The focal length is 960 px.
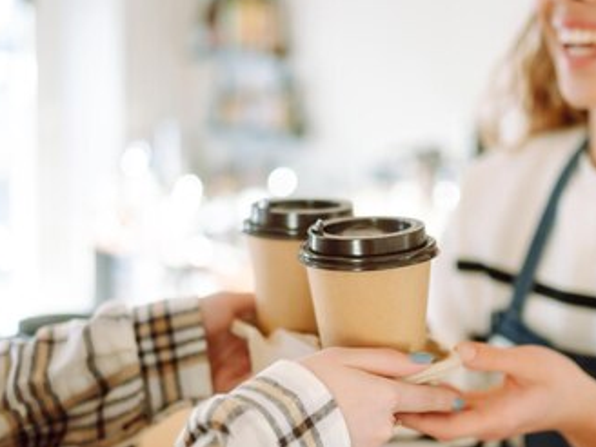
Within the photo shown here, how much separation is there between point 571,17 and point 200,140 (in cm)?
338

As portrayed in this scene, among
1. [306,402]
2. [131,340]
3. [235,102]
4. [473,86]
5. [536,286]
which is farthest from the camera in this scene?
[235,102]

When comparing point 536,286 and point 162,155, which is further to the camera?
point 162,155

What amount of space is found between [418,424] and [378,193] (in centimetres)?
225

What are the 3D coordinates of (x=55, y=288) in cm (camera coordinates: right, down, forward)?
(-124, 33, 502)

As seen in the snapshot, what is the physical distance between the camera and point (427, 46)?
3.30m

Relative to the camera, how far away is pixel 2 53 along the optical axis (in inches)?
191

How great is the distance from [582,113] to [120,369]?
88 cm

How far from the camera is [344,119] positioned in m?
3.69

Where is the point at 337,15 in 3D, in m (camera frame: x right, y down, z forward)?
(0.15, -0.78, 3.69)

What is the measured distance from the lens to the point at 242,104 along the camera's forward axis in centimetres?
412

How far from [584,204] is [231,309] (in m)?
0.59

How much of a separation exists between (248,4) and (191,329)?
3.03 m

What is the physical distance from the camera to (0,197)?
5.01m

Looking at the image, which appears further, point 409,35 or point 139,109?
point 139,109

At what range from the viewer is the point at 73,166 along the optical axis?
4942 millimetres

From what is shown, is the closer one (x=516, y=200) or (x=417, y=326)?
(x=417, y=326)

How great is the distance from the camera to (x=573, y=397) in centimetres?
98

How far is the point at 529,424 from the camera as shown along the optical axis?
3.19ft

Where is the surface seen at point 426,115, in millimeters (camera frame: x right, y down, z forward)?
(442, -371, 3325)

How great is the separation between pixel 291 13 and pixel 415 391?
128 inches

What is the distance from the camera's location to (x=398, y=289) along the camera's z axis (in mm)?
856

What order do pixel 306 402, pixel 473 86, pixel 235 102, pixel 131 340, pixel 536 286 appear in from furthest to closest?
pixel 235 102
pixel 473 86
pixel 536 286
pixel 131 340
pixel 306 402
